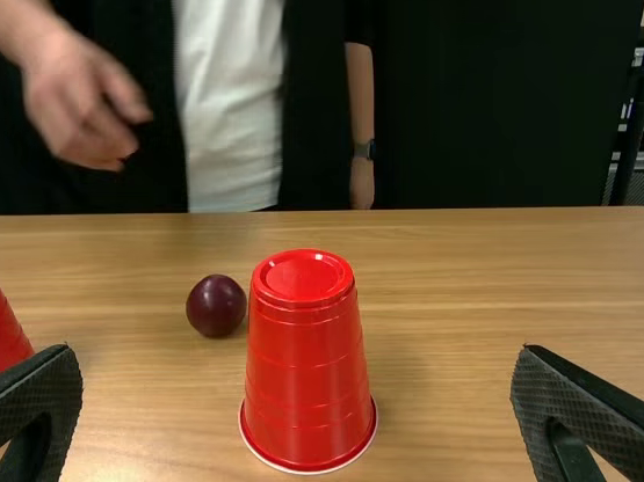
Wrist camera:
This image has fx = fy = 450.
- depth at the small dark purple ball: 374 millimetres
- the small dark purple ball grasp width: 52 millimetres
